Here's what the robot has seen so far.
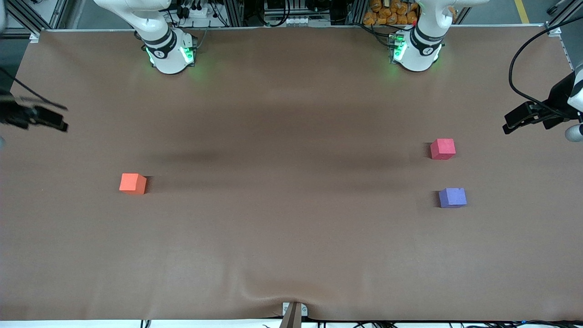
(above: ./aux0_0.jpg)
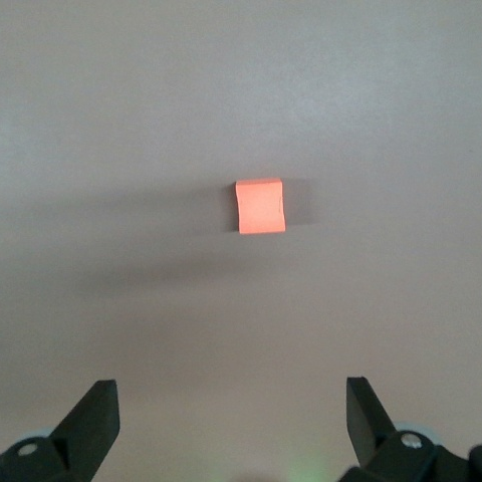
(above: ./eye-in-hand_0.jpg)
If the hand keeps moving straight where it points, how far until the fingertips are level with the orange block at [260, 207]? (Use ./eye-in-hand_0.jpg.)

350mm.

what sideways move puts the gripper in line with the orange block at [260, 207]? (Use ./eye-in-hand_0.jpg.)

Right by 17mm.

